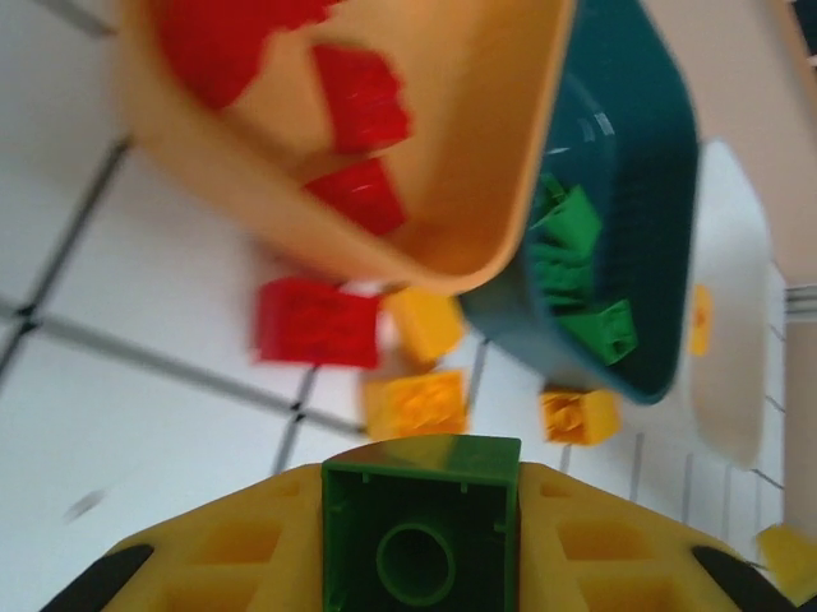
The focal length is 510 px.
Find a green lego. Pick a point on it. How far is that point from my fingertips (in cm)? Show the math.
Where the fingertips would meet: pixel (413, 492), depth ≈ 9.4 cm
Green lego: pixel (421, 502), depth ≈ 7.5 cm
Ahead = object depth − fingertip depth = 7.5 − 9.4 = -1.9 cm
Right of the fingertips ≈ 0.1 cm
Down from the fingertips ≈ -0.5 cm
Total distance = √(ahead² + right² + down²) = √((-1.9)² + 0.1² + (-0.5)²) = 2.0 cm
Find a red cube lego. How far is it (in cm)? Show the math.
Location: (313, 324)
Edges: (257, 318), (375, 325)
Span in the image = √((375 − 257)² + (325 − 318)²) = 118 px
Real span ≈ 4.8 cm
Distance from the camera = focal length × real span ÷ span in the image = 510 × 4.8 ÷ 118 = 20.7 cm
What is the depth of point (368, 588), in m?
0.073
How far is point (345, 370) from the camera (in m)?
0.227
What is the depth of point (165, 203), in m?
0.183
